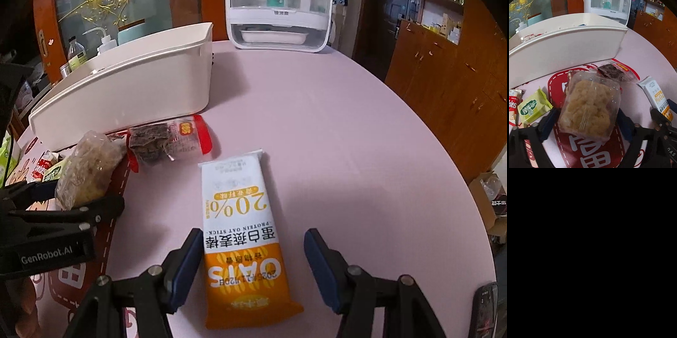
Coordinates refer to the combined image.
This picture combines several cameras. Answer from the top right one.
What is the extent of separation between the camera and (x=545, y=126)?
0.062m

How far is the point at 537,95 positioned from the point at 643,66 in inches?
10.19

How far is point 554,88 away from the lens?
0.436ft

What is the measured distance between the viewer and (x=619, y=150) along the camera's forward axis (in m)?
0.084

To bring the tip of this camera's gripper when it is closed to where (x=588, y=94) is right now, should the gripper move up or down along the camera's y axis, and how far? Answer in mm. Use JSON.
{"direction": "up", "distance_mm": 29}

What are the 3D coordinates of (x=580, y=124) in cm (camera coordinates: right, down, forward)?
(-1.2, 4.0, 7.2)

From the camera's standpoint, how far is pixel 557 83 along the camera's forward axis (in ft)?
0.455

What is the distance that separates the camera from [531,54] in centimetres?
9.0

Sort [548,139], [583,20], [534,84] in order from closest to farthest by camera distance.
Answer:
[548,139]
[534,84]
[583,20]

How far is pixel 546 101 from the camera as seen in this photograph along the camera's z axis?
10.6 centimetres

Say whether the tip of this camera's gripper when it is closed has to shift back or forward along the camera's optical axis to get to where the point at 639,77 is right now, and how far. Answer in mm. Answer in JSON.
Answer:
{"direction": "forward", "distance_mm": 34}

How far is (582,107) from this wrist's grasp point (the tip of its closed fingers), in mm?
53

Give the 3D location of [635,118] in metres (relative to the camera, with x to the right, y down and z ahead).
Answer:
(0.075, 0.058, 0.113)

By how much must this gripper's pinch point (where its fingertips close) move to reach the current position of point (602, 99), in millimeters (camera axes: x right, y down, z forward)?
(23, -23, -41)

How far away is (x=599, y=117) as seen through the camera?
0.261 ft

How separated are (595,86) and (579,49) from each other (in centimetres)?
7.7

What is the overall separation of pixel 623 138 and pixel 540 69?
186 millimetres

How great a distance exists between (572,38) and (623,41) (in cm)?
23.8

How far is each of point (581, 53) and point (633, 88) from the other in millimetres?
121

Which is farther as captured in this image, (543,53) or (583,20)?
(583,20)

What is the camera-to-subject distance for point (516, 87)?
0.123 metres

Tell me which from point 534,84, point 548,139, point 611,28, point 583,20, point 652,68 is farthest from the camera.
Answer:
point 583,20

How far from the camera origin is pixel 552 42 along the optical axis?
0.093 m

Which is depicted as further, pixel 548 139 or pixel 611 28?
pixel 611 28

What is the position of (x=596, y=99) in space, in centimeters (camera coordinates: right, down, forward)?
(0.4, 1.7, 8.5)

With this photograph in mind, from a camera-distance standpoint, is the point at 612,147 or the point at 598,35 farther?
the point at 598,35
